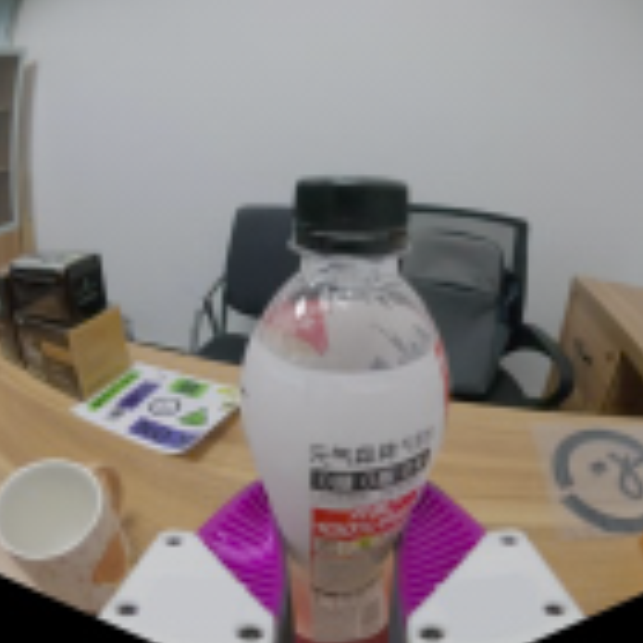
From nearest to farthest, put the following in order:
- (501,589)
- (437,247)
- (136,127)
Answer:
1. (501,589)
2. (437,247)
3. (136,127)

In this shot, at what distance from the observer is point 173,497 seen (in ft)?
1.049

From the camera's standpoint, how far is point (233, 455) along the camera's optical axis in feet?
1.244

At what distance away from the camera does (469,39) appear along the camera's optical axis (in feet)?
3.735

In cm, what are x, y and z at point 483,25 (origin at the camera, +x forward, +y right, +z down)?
(109.9, 58.1, -109.7)

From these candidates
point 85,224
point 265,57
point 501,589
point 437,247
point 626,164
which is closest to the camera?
point 501,589

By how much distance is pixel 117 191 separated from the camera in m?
1.759

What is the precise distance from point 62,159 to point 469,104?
2083mm

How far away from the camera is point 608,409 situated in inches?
28.47

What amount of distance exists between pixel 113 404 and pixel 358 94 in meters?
1.357

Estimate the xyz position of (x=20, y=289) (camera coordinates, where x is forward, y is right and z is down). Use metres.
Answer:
(0.413, -0.391, -0.040)

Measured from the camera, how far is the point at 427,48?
1198 millimetres

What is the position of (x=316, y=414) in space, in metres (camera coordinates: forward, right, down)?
(0.083, -0.001, 0.019)

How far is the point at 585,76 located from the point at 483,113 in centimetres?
46.9

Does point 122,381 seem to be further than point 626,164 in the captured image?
No

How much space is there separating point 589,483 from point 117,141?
6.989 ft

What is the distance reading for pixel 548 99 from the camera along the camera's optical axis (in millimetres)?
1137

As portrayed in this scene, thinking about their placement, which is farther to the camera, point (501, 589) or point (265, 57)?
point (265, 57)

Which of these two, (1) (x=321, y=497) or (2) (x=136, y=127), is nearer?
(1) (x=321, y=497)

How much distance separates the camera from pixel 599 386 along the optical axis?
0.777m

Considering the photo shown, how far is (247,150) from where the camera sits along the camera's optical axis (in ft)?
5.005

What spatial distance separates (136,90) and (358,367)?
6.693 feet

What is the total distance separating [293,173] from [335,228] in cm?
153.8
